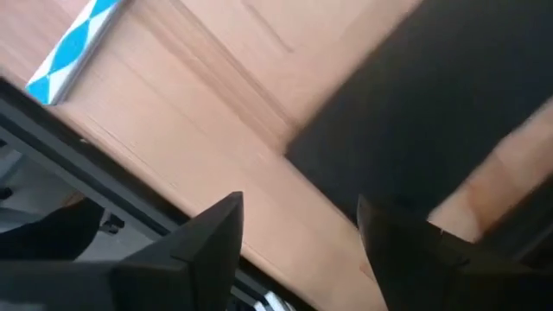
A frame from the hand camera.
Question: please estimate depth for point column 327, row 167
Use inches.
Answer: Roughly 8 in from the viewpoint.

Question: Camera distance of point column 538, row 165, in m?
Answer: Point column 538, row 165 sits about 0.22 m away.

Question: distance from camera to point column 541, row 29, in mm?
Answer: It's 184 mm away.

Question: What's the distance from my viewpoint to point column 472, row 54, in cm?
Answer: Point column 472, row 54 sits about 18 cm away.

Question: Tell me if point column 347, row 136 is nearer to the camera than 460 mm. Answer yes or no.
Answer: yes

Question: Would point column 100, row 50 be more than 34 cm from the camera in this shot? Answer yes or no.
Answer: no

